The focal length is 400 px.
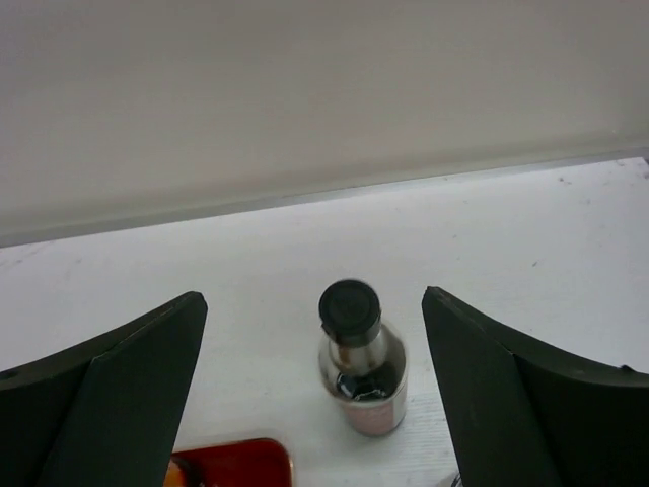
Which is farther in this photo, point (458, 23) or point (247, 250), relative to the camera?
point (247, 250)

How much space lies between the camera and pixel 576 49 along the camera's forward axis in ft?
1.338

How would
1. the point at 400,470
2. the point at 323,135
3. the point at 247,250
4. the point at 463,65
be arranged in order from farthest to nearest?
1. the point at 247,250
2. the point at 323,135
3. the point at 463,65
4. the point at 400,470

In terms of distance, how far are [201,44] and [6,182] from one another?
37.5 cm

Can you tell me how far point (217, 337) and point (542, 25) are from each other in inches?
18.78

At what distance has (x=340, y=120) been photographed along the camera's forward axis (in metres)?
0.479

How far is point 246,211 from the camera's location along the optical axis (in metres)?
0.575

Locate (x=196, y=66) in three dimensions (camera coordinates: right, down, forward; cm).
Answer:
(-13.3, -18.5, 40.6)

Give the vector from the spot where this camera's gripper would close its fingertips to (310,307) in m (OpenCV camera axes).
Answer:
(-0.014, 0.053, 0.328)

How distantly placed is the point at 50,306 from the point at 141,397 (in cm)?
54.4

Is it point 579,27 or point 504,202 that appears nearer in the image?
point 579,27

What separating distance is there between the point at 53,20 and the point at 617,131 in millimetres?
645

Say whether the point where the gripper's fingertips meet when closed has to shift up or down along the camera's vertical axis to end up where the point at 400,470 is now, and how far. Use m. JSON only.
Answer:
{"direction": "down", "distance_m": 0.191}

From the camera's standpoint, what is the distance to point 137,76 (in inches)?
16.25

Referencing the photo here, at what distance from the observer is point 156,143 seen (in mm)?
496

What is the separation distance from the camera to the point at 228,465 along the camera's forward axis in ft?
1.287

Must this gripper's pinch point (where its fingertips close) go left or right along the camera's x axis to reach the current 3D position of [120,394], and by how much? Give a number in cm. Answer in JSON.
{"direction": "left", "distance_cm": 4.2}

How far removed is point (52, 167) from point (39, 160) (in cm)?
1.7

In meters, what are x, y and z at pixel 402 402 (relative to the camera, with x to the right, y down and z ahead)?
(0.060, 0.122, 0.313)

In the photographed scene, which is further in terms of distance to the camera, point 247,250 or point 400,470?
point 247,250

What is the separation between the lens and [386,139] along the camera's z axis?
0.509 metres

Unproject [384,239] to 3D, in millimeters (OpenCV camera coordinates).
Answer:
(75, -9, 513)

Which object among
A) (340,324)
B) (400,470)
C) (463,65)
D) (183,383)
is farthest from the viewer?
(463,65)

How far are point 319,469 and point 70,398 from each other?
36.6 centimetres

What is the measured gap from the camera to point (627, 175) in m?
0.515

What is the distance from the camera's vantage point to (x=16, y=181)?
0.545 metres

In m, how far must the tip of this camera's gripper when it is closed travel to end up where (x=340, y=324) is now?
0.051
